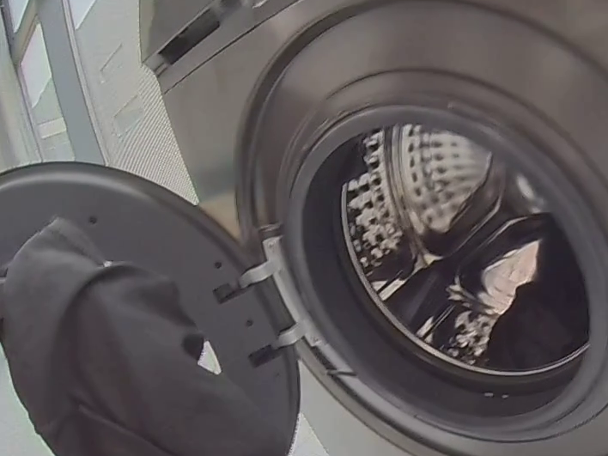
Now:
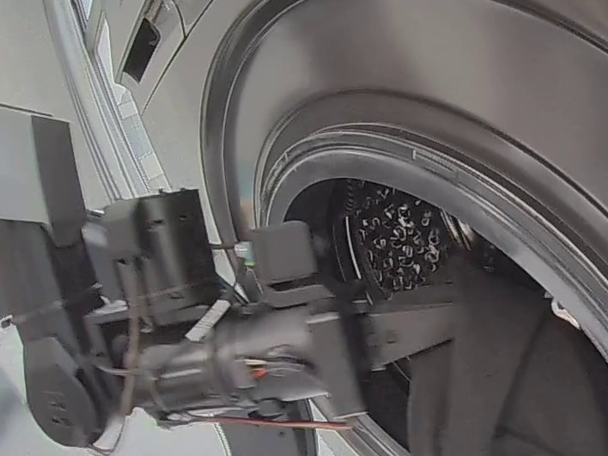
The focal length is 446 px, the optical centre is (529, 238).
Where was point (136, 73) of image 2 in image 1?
[172, 56]
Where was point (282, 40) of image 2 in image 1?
[354, 34]
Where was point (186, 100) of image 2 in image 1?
[236, 76]
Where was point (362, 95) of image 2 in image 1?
[413, 72]
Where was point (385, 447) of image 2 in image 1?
[364, 387]
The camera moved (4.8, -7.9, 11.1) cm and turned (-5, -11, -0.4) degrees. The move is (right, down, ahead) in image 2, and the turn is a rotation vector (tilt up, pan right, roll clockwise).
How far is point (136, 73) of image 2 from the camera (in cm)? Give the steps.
In image 1: (172, 56)
Lens distortion: too large to triangulate
Depth ≈ 29.0 cm
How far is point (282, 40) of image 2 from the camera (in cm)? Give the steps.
In image 1: (354, 34)
Lens distortion: too large to triangulate
Depth ≈ 18.1 cm
